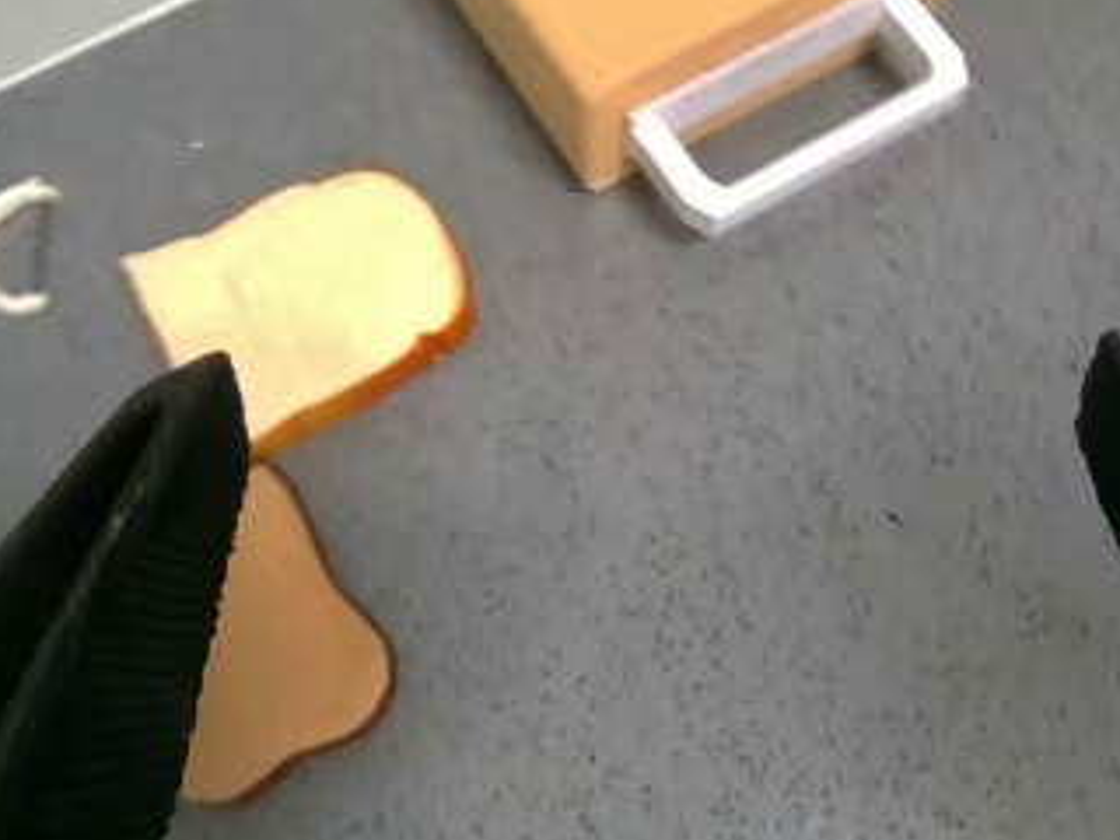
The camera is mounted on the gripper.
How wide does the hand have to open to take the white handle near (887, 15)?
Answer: 6.3 cm
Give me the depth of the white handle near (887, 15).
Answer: 50.5 cm
